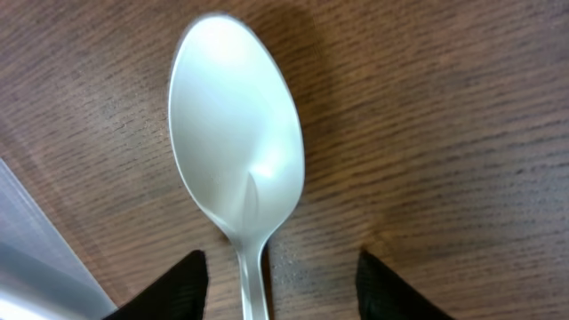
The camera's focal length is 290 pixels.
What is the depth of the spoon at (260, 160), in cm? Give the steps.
True size ≈ 3.7 cm
Edge pixels: (183, 179), (304, 151)
Apparent size = √((304 − 183)² + (179 − 151)²) = 124 px
Depth = focal length × true size / apparent size = 290 × 3.7 / 124 = 8.7 cm
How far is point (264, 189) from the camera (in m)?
0.086
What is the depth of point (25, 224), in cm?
11.8
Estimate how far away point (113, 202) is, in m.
0.107
